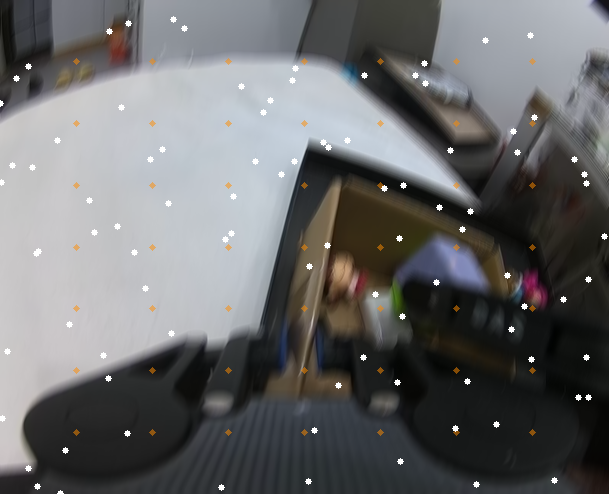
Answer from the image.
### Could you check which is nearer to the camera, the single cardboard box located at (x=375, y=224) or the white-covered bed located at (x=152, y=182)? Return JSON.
{"estimate": "single cardboard box"}

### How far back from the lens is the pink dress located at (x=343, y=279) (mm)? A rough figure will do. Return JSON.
{"estimate_mm": 210}

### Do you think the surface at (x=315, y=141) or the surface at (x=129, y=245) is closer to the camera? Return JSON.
{"estimate": "surface at (x=129, y=245)"}

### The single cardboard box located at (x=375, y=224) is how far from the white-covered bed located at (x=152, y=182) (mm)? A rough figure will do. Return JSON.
{"estimate_mm": 222}

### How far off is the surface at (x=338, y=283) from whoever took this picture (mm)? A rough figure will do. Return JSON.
{"estimate_mm": 210}

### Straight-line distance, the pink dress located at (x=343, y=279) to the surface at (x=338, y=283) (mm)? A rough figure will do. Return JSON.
{"estimate_mm": 4}

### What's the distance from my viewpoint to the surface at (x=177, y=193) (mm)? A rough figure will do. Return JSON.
{"estimate_mm": 261}

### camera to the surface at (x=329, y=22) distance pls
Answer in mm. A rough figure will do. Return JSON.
{"estimate_mm": 1040}

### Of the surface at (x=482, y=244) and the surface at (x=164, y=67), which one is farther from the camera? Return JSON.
{"estimate": "surface at (x=164, y=67)"}

